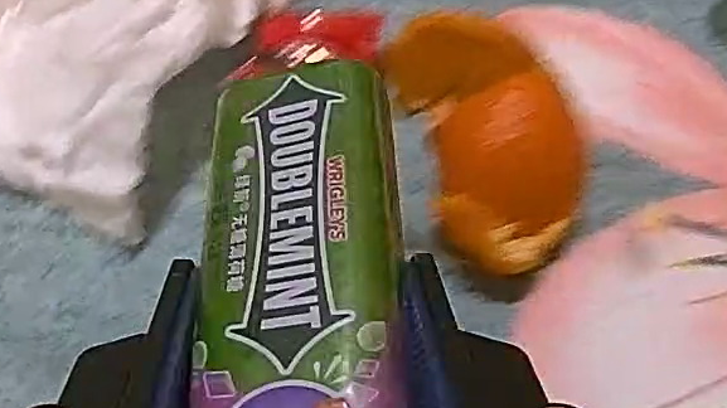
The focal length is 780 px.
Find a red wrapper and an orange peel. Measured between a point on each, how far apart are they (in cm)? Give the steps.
Red wrapper: pixel (325, 35), depth ≈ 20.0 cm
Orange peel: pixel (495, 155), depth ≈ 16.6 cm
Gap across the image ≈ 4.6 cm
Depth gap = 20.0 − 16.6 = 3.4 cm
Total distance = √(gap across the image² + depth gap²) = √(4.6² + 3.4²) = 5.7 cm
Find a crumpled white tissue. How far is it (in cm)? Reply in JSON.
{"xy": [86, 73], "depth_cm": 18.3}
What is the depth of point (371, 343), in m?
0.098
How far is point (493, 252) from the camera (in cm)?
16.2
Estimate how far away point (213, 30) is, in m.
0.192
